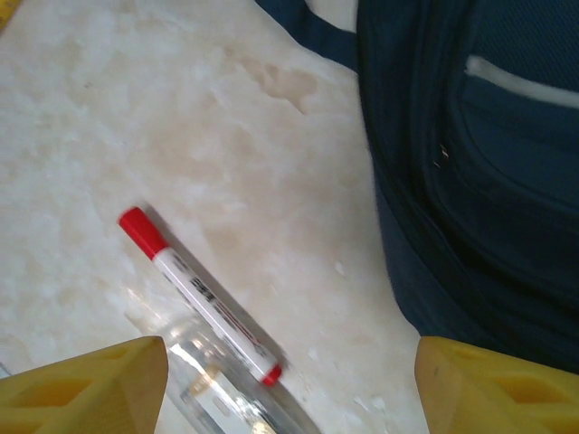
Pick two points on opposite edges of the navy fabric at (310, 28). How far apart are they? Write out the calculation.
Actual size ~ 2.1 cm
Edges: (300, 44), (318, 17)
Apparent size = sqrt((318 - 300)**2 + (44 - 17)**2) = 32 px
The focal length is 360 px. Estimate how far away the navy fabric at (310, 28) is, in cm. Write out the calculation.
Depth = focal length * actual size / apparent size = 360 * 2.1 / 32 = 23.6 cm
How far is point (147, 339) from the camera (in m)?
0.086
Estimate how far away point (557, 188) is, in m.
0.151
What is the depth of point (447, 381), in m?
0.077
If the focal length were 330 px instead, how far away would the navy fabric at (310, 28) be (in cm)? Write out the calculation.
Depth = focal length * actual size / apparent size = 330 * 2.1 / 32 = 21.7 cm
